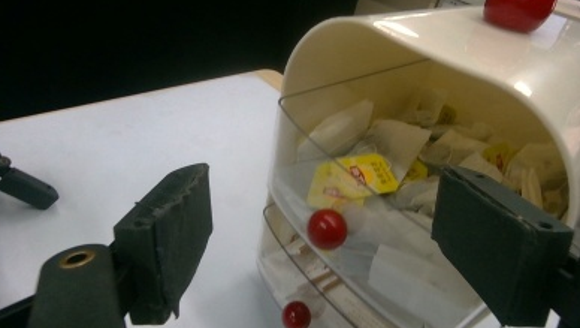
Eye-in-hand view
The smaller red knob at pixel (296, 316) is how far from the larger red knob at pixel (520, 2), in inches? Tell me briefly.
Best guess: 7 inches.
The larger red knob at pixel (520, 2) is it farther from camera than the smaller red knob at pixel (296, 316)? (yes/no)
No.
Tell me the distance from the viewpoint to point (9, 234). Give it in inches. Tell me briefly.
10 inches.
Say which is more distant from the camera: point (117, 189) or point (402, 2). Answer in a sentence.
Point (402, 2) is the more distant one.
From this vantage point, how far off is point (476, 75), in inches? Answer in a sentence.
I'd estimate 4 inches.
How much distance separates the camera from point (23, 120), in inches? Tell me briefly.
Somewhere near 14 inches.
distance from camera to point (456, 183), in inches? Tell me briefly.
3 inches or so.
